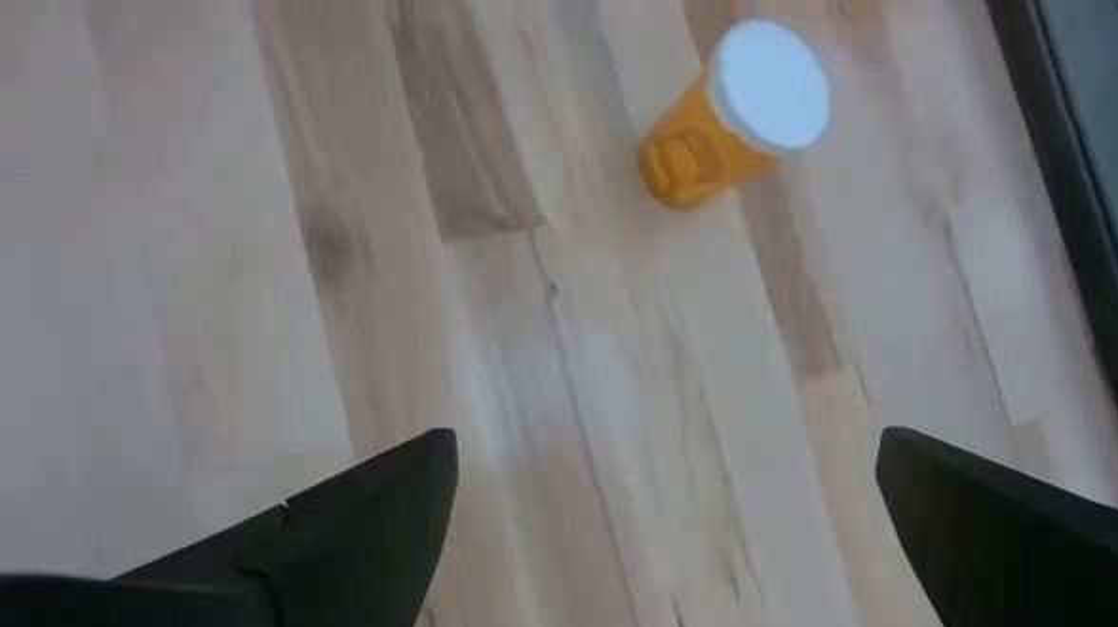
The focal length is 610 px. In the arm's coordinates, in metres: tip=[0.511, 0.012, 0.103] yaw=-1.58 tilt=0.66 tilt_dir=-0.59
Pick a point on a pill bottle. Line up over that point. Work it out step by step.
Pill bottle: at (732, 116)
Spot straight below the gripper: (513, 451)
Offset right in the image ≈ 0.053 m
Offset up in the image ≈ 0.105 m
Image right, in the arm's axes = (cos(yaw), sin(yaw)) = (cos(-1.58), sin(-1.58)) = (-0.009, -1.000)
Image up, in the arm's axes = (-sin(yaw), cos(yaw)) = (1.000, -0.009)
Move = offset right × image right + offset up × image up = 0.053 × (-0.009, -1.000) + 0.105 × (1.000, -0.009) = (0.105, -0.054) m
Goal = tip + move = (0.511, 0.012) + (0.105, -0.054) = (0.616, -0.042) m
Distance to move = √(0.105² + (-0.054)²) = 0.118 m
Already lined up (within 0.02 m)? 0.118 ≥ 0.02, so no
